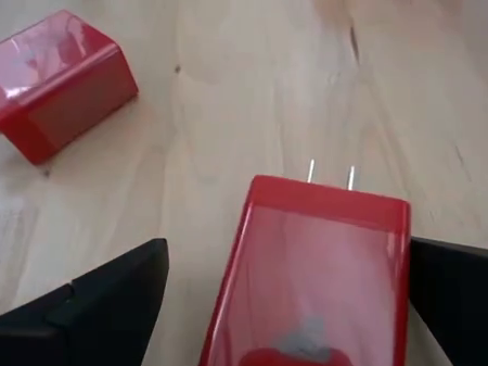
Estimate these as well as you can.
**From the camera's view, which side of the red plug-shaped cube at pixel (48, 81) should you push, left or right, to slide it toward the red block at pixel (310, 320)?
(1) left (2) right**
1

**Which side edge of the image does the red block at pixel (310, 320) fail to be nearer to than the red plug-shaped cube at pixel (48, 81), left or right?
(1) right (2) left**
2

